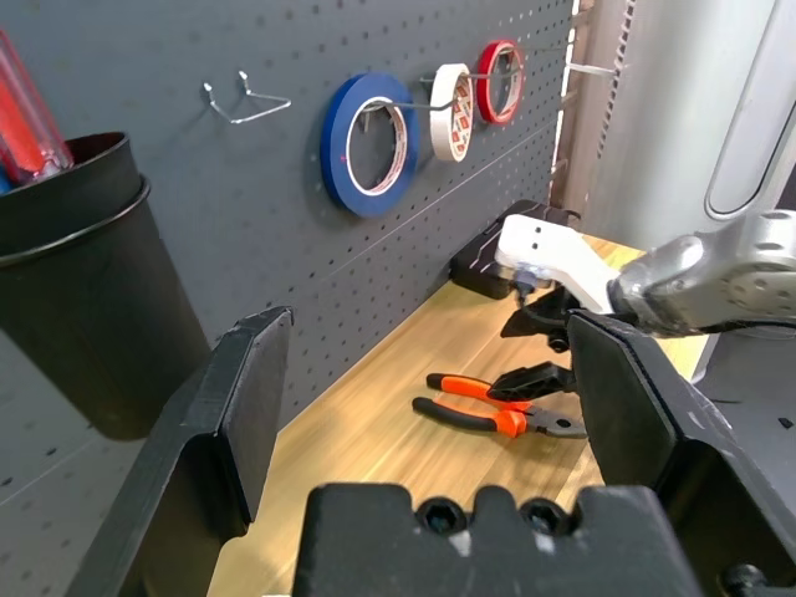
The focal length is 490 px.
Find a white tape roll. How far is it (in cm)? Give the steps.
Location: (452, 124)
Edge pixels: (452, 65), (452, 159)
Apparent span = 159 - 65 = 94 px
Real span ~ 8.4 cm
Depth = focal length * real span / apparent span = 490 * 8.4 / 94 = 43.8 cm
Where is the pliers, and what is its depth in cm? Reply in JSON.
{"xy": [513, 394], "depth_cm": 42.7}
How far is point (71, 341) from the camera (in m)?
0.18
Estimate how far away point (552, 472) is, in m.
0.41
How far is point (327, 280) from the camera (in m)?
0.44
